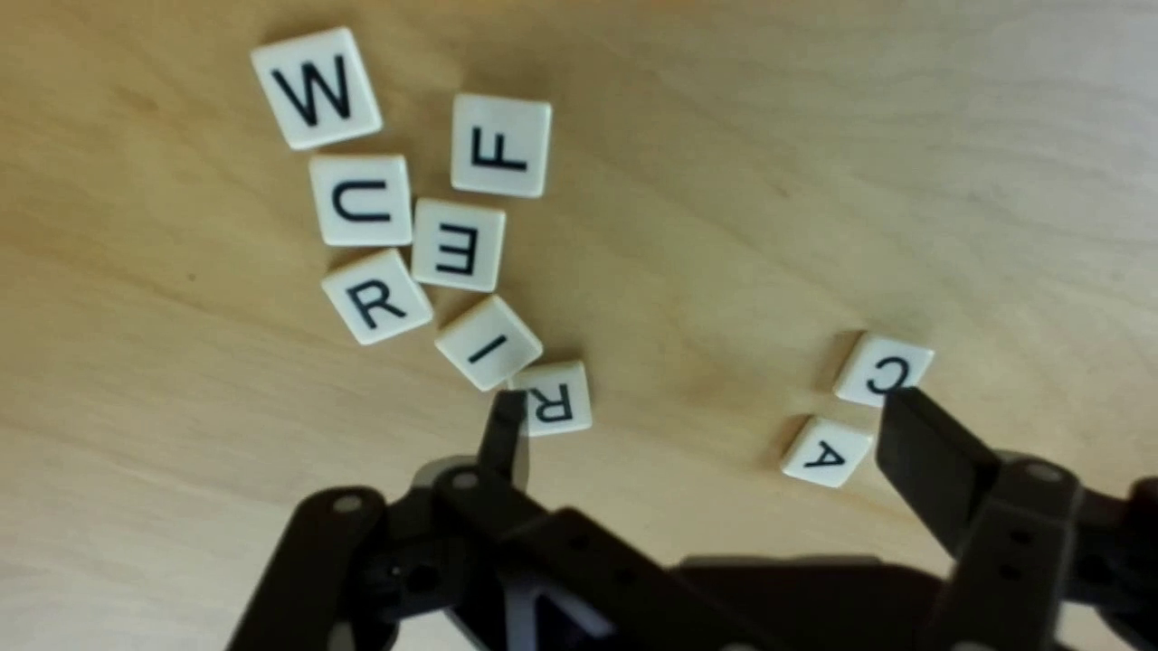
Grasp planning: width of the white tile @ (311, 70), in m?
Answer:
0.019 m
